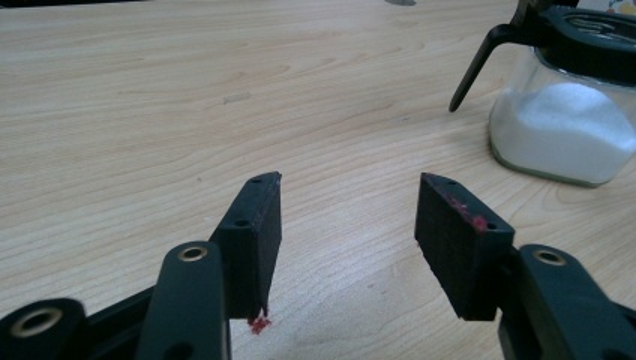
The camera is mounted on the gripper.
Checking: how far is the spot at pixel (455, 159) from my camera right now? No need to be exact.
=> The camera is 21 cm from the spot at pixel (455, 159).
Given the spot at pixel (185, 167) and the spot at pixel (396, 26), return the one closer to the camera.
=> It's the spot at pixel (185, 167).
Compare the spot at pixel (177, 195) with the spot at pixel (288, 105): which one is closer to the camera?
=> The spot at pixel (177, 195) is the nearer one.
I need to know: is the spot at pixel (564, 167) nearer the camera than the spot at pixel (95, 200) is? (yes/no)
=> no
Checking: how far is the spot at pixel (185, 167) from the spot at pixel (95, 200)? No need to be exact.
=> 5 cm
